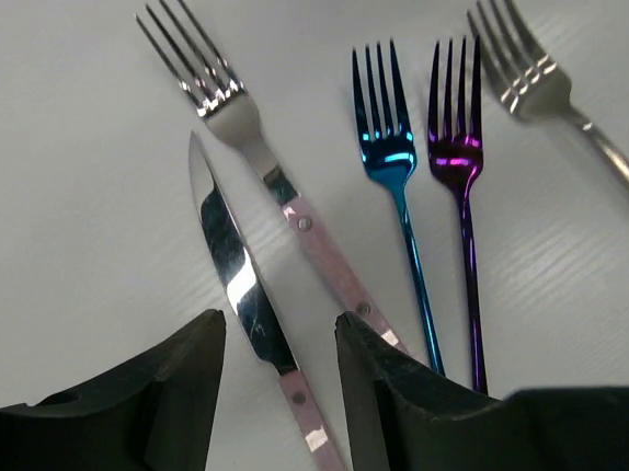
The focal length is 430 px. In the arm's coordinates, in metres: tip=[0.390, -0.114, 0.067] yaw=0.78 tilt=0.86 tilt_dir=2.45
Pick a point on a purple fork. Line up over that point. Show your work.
Purple fork: at (454, 152)
Spot straight below the gripper: (295, 298)
Gap right in the picture ≈ 0.072 m
Gap up in the picture ≈ 0.065 m
Picture right, in the arm's axes = (cos(yaw), sin(yaw)) = (cos(0.78), sin(0.78)) = (0.711, 0.703)
Picture up, in the arm's axes = (-sin(yaw), cos(yaw)) = (-0.703, 0.711)
Move = gap right × picture right + gap up × picture up = 0.072 × (0.711, 0.703) + 0.065 × (-0.703, 0.711) = (0.005, 0.097) m
Target = tip + move = (0.390, -0.114) + (0.005, 0.097) = (0.395, -0.017) m
Distance to move = √(0.005² + 0.097²) = 0.097 m
Lined up before moving (within 0.02 m)? 0.097 ≥ 0.02, so no
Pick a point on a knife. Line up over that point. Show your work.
Knife: at (238, 271)
Spot straight below the gripper: (295, 298)
Gap right in the picture ≈ -0.026 m
Gap up in the picture ≈ 0.013 m
Picture right, in the arm's axes = (cos(yaw), sin(yaw)) = (cos(0.78), sin(0.78)) = (0.711, 0.703)
Picture up, in the arm's axes = (-sin(yaw), cos(yaw)) = (-0.703, 0.711)
Move = gap right × picture right + gap up × picture up = -0.026 × (0.711, 0.703) + 0.013 × (-0.703, 0.711) = (-0.028, -0.009) m
Target = tip + move = (0.390, -0.114) + (-0.028, -0.009) = (0.362, -0.123) m
Distance to move = √((-0.028)² + (-0.009)²) = 0.029 m
Lined up before moving (within 0.02 m)? 0.029 ≥ 0.02, so no
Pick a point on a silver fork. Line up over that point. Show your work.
Silver fork: at (529, 84)
Spot straight below the gripper: (295, 298)
Gap right in the picture ≈ 0.104 m
Gap up in the picture ≈ 0.095 m
Picture right, in the arm's axes = (cos(yaw), sin(yaw)) = (cos(0.78), sin(0.78)) = (0.711, 0.703)
Picture up, in the arm's axes = (-sin(yaw), cos(yaw)) = (-0.703, 0.711)
Move = gap right × picture right + gap up × picture up = 0.104 × (0.711, 0.703) + 0.095 × (-0.703, 0.711) = (0.007, 0.141) m
Target = tip + move = (0.390, -0.114) + (0.007, 0.141) = (0.397, 0.027) m
Distance to move = √(0.007² + 0.141²) = 0.141 m
Lined up before moving (within 0.02 m)? 0.141 ≥ 0.02, so no
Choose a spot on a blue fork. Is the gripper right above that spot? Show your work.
Blue fork: at (388, 153)
Spot straight below the gripper: (295, 298)
Gap right in the picture ≈ 0.043 m
Gap up in the picture ≈ 0.066 m
Picture right, in the arm's axes = (cos(yaw), sin(yaw)) = (cos(0.78), sin(0.78)) = (0.711, 0.703)
Picture up, in the arm's axes = (-sin(yaw), cos(yaw)) = (-0.703, 0.711)
Move = gap right × picture right + gap up × picture up = 0.043 × (0.711, 0.703) + 0.066 × (-0.703, 0.711) = (-0.016, 0.077) m
Target = tip + move = (0.390, -0.114) + (-0.016, 0.077) = (0.374, -0.037) m
Distance to move = √((-0.016)² + 0.077²) = 0.079 m
Lined up (within 0.02 m)? 0.079 ≥ 0.02, so no
